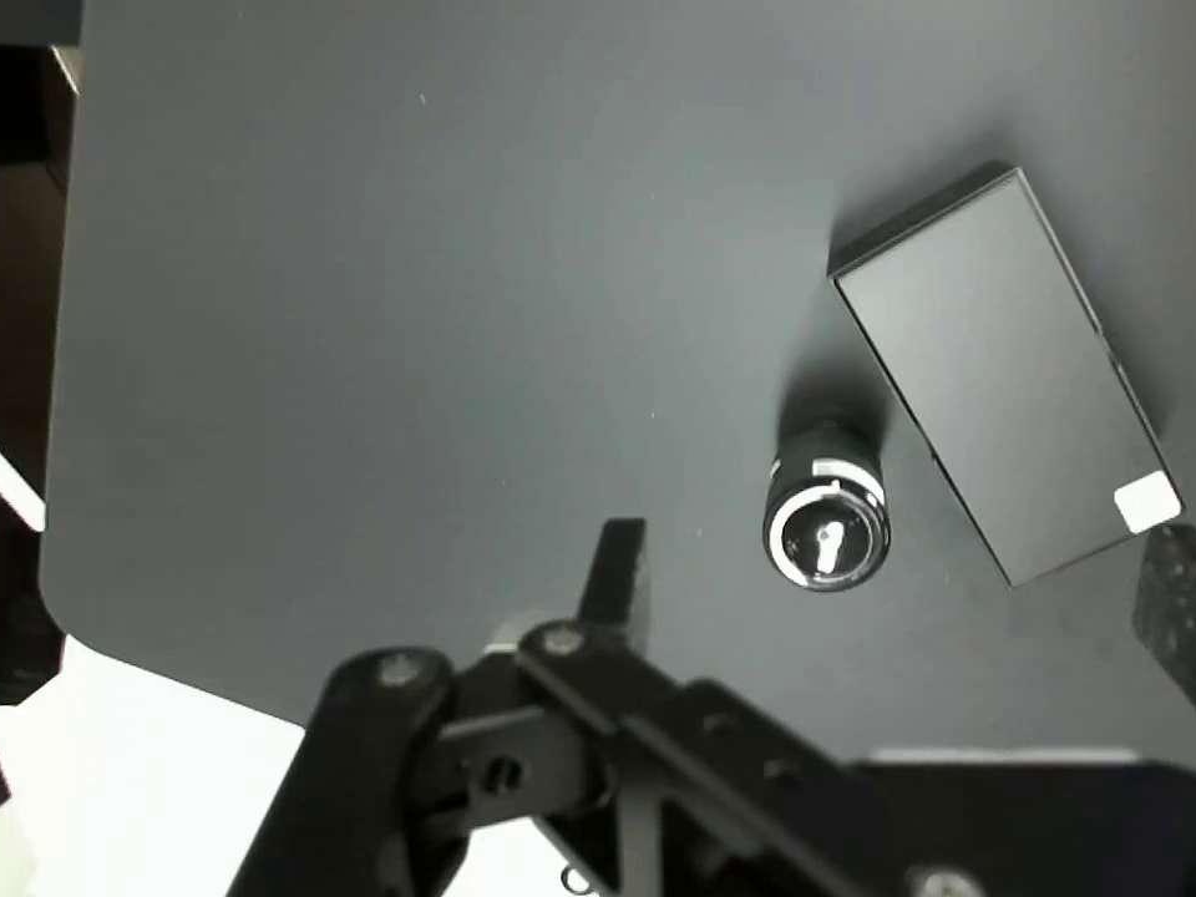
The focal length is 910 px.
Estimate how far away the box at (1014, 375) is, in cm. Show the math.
Physical size ≈ 10.0 cm
Edges: (918, 428), (1102, 328)
Size in the image = √((1102 - 918)² + (428 - 328)²) = 209 px
Depth = focal length × physical size / size in the image = 910 × 10.0 / 209 = 43.5 cm
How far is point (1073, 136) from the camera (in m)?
0.483
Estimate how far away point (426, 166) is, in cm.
52.7
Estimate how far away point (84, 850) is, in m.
0.767
